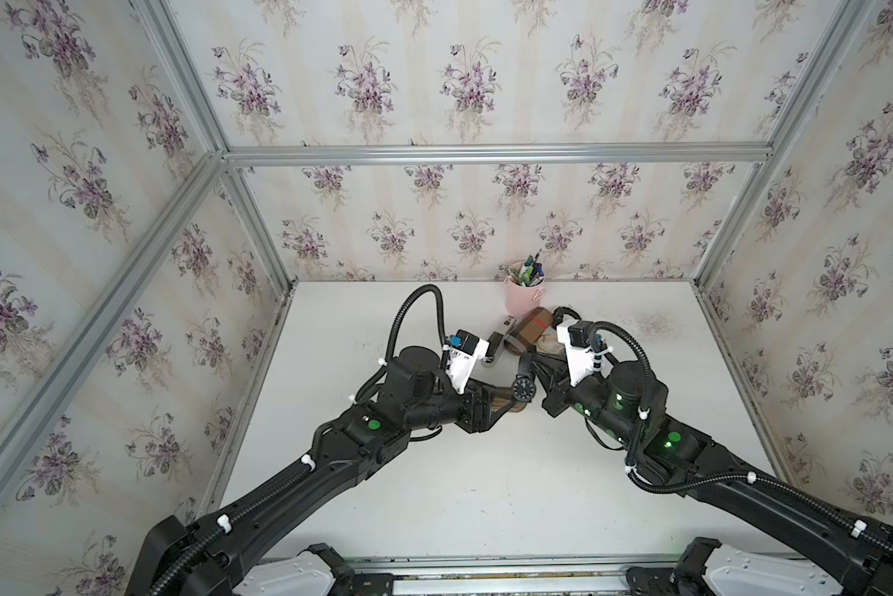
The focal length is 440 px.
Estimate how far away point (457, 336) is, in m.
0.673
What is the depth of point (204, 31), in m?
0.792
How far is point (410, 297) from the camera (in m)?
0.563
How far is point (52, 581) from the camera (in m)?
0.596
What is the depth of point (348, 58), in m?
0.840
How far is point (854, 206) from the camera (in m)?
0.796
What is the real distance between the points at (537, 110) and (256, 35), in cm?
54.7
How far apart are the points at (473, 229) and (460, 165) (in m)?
0.177
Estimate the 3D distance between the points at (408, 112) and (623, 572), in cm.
97.7
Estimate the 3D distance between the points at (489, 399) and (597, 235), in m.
0.675
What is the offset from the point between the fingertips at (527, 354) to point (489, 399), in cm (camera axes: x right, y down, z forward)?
-6.4, 6.2, -6.6
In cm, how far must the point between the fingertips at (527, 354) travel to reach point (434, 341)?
15.9
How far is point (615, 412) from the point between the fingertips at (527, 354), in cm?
18.8
